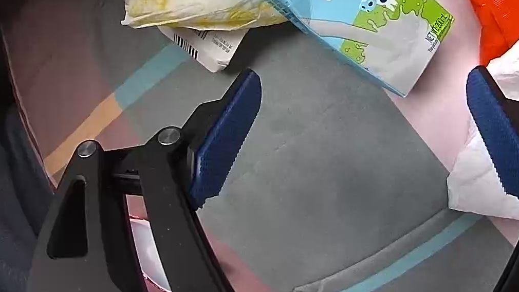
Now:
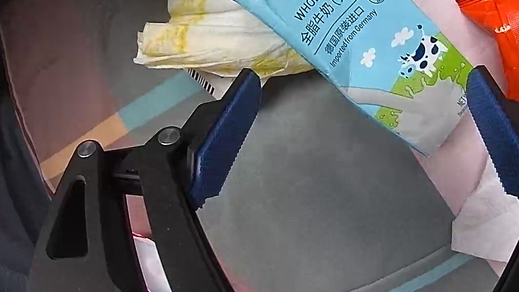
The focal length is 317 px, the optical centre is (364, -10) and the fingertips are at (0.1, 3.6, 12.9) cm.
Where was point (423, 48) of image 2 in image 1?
out of view
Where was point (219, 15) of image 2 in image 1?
out of view
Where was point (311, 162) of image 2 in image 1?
[291, 120]
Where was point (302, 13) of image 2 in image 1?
out of view
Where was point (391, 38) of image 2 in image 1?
out of view
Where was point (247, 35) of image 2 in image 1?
out of view
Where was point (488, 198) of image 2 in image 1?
[482, 149]
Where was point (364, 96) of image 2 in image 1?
[327, 29]
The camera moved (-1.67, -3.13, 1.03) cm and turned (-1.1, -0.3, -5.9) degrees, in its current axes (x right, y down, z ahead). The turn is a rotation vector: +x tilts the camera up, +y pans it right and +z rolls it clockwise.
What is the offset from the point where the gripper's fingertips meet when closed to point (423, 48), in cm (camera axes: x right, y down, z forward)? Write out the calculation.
Same point in image 1: out of view, so can't triangulate
Depth by eye ≈ 13.4 cm
Right of the camera = (x - centre x) · depth / focal length = (423 - 364) · 13.4 / 317 = 2.5 cm
Down from the camera = (y - centre y) · depth / focal length = (48 - (-10)) · 13.4 / 317 = 2.5 cm
From the fingertips = (right, down, depth) - fingertips = (2.5, 2.5, 13.4) - (0.1, 3.6, 12.9) = (2.4, -1.1, 0.5) cm
Is that point where the fingertips would close? maybe
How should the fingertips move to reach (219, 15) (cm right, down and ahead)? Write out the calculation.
Same point in image 1: out of view, so can't triangulate
Depth by eye ≈ 14.7 cm
Right of the camera ≈ -7.3 cm
Down from the camera ≈ 1.3 cm
From the fingertips = (right, down, depth) - fingertips = (-7.3, 1.3, 14.7) - (0.1, 3.6, 12.9) = (-7.4, -2.3, 1.8) cm
Is that point where the fingertips would close? no
